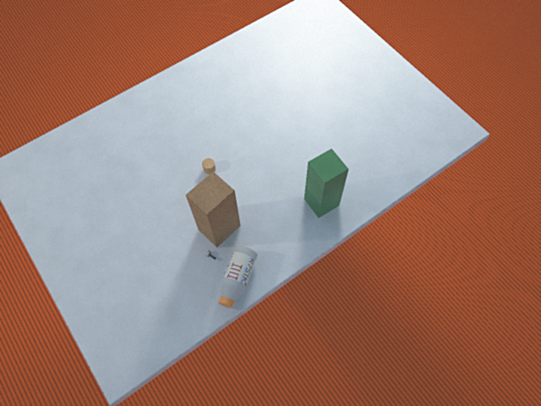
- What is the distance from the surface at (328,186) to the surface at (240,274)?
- 0.250 m.
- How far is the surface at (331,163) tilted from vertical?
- 90°.
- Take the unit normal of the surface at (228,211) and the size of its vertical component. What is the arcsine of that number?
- 0°.
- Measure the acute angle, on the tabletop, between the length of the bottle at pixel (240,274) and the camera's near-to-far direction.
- 21°.
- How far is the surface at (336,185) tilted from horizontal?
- 90°.
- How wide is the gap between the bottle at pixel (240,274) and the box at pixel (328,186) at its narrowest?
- 0.165 m.
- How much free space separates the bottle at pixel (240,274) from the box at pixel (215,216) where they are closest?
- 0.037 m.
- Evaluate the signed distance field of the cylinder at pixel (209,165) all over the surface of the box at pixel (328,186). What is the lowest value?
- 0.220 m.
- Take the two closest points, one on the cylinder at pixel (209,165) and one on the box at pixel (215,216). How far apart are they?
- 0.095 m.
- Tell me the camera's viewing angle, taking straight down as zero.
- 27°.
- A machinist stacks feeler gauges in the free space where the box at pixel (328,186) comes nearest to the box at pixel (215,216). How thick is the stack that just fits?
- 0.157 m.
